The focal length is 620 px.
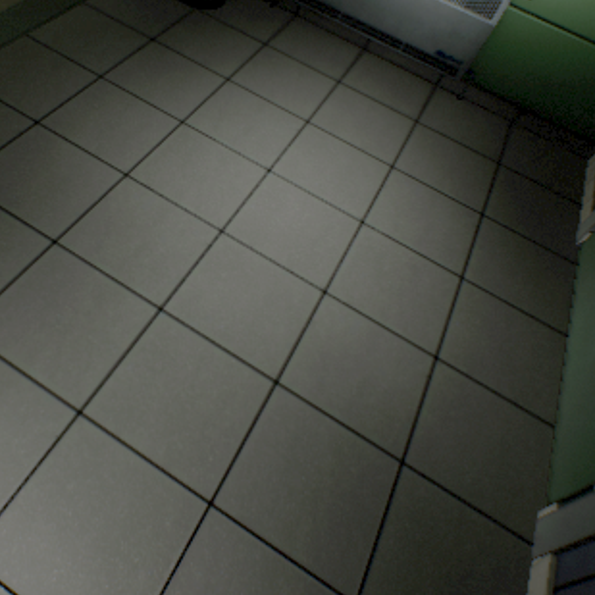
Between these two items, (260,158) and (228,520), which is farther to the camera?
(260,158)

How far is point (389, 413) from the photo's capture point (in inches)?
95.3

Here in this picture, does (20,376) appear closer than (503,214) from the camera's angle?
Yes

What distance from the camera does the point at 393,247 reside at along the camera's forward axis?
116 inches

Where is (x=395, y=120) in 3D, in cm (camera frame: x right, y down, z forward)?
(54, -103, 355)

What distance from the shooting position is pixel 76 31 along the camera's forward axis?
3.07 metres

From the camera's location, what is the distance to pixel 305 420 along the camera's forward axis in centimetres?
227

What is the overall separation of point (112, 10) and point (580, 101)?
8.99 feet

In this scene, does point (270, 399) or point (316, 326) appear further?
point (316, 326)

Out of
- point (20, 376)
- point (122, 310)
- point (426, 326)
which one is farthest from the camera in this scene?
point (426, 326)

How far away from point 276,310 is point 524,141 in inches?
86.5

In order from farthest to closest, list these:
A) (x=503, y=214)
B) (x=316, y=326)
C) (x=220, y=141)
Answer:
(x=503, y=214), (x=220, y=141), (x=316, y=326)

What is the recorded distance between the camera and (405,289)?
2806 mm

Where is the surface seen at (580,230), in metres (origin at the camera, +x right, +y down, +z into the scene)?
(1.41, -0.38, 3.44)

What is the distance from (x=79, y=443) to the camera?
1.92 m

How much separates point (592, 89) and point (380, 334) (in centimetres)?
213

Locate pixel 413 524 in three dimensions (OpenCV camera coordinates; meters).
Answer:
(0.35, 0.71, 2.21)

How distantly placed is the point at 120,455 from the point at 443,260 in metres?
1.74

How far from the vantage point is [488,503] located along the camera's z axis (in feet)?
7.74

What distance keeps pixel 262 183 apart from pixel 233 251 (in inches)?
18.3

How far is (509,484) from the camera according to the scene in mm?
2435

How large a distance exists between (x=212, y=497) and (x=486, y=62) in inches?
118

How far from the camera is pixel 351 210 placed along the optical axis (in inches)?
117
